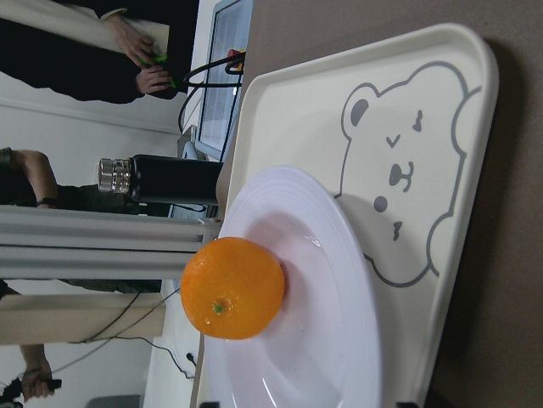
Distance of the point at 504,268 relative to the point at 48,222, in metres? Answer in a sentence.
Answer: It comes to 0.354 meters.
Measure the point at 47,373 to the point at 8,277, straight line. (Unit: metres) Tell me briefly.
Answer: approx 1.029 meters
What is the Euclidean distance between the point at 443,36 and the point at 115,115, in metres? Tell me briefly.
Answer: Around 2.319 meters, point to point.
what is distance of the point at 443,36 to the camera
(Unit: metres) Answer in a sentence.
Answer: The depth is 0.180 meters.
